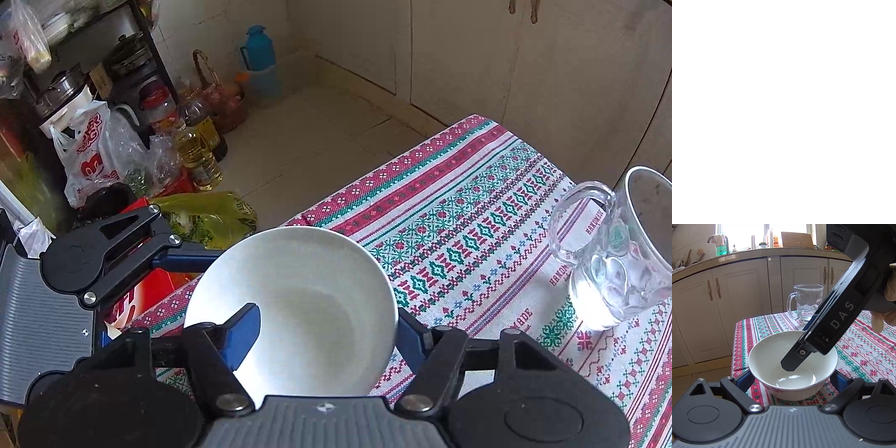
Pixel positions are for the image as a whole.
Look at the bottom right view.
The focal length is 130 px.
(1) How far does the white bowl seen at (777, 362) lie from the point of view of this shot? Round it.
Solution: About 19 cm.
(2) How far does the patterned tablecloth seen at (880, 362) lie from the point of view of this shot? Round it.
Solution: About 19 cm.
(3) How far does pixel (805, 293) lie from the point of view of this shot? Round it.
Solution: About 30 cm.
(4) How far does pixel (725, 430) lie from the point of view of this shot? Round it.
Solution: About 4 cm.
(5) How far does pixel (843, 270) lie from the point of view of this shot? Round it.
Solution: About 88 cm.
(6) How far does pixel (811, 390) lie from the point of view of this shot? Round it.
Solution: About 12 cm.
